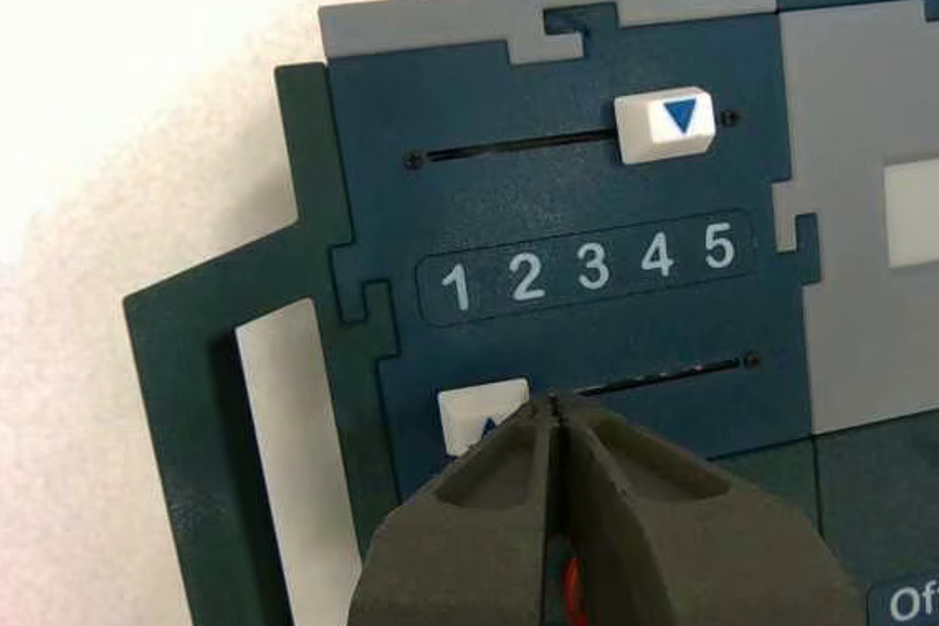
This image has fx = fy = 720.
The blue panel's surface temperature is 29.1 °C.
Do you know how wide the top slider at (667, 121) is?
19 mm
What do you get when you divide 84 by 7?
Dividing 84 by 7 gives 12.
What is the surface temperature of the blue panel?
The surface temperature of the blue panel is 29.1 °C.
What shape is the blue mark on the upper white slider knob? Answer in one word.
Triangle
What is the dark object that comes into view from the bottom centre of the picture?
It is a gripper with two pointed fingers.
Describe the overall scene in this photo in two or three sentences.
A dark gripper reaches in from the bottom of the view toward a board made of interlocking blue, green and grey panels. The blue panel has two white sliders on dark slots, with a row of printed numbers between them. A pale surface is visible to the left of the board.
